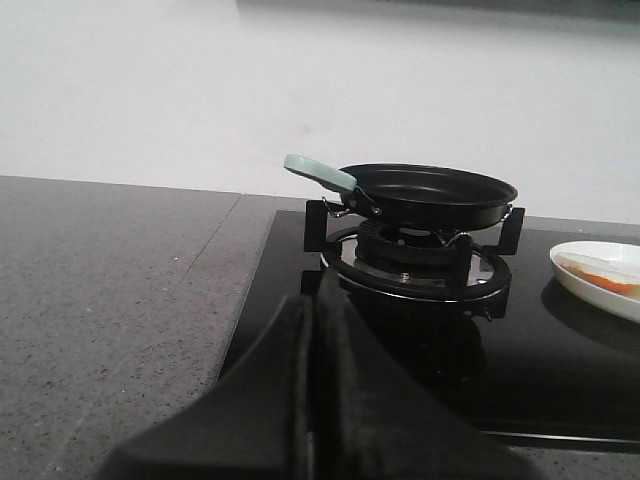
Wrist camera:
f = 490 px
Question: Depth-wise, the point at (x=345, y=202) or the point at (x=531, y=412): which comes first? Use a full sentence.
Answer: In the depth comparison of the point at (x=345, y=202) and the point at (x=531, y=412), the closer one is the point at (x=531, y=412).

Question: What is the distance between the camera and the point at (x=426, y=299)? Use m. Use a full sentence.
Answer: Judging by eye, the point at (x=426, y=299) is 0.396m from the camera.

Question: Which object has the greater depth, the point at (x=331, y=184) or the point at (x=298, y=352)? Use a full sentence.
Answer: Between the point at (x=331, y=184) and the point at (x=298, y=352), the one lying at greater depth is the point at (x=331, y=184).

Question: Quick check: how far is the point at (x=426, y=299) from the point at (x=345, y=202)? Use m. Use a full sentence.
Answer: The distance of the point at (x=426, y=299) from the point at (x=345, y=202) is about 0.105m.

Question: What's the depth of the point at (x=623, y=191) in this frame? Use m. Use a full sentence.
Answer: In camera coordinates, the point at (x=623, y=191) has a depth of 0.745m.

